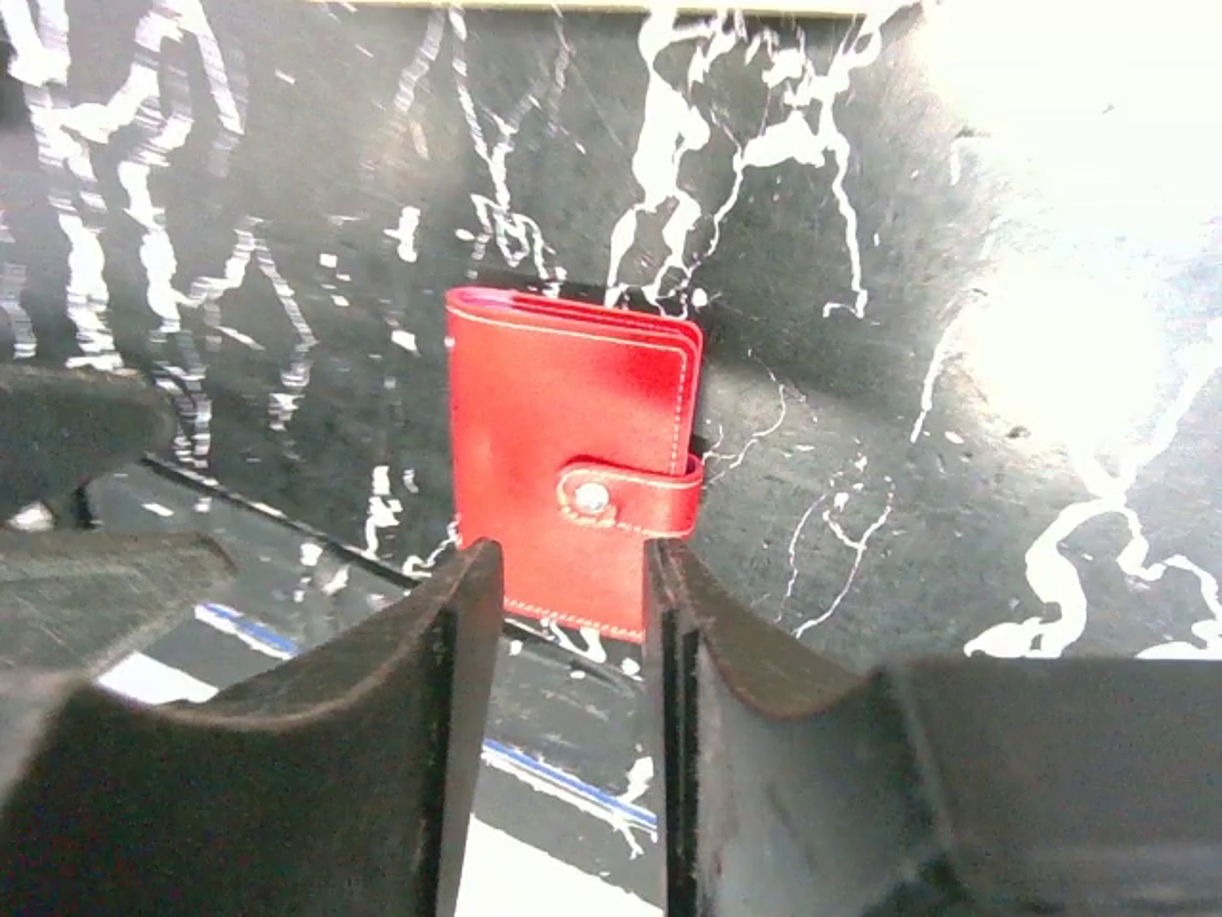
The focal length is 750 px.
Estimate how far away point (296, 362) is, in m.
0.26
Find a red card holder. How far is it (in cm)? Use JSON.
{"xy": [569, 392], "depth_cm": 21.2}
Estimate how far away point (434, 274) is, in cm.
23.0
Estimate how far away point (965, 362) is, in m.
0.20
